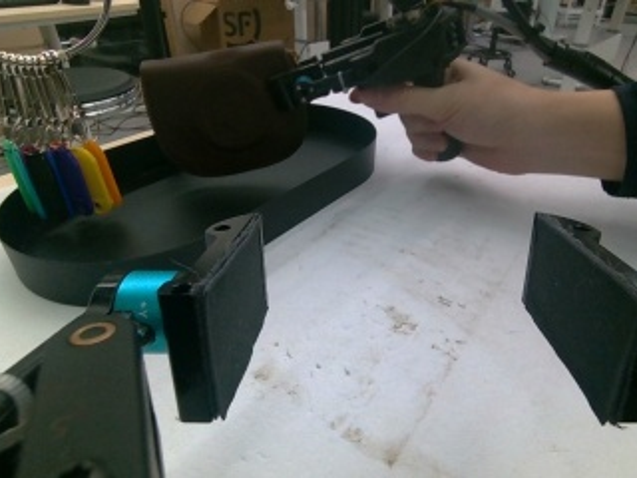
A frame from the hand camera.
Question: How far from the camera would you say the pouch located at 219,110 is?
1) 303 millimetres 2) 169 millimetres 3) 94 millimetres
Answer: 1)

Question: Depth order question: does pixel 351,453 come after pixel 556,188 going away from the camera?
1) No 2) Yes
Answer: 1)

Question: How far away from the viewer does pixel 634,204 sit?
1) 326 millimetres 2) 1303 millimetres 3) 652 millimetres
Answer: 1)

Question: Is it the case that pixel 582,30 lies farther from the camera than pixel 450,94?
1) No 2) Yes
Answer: 2)

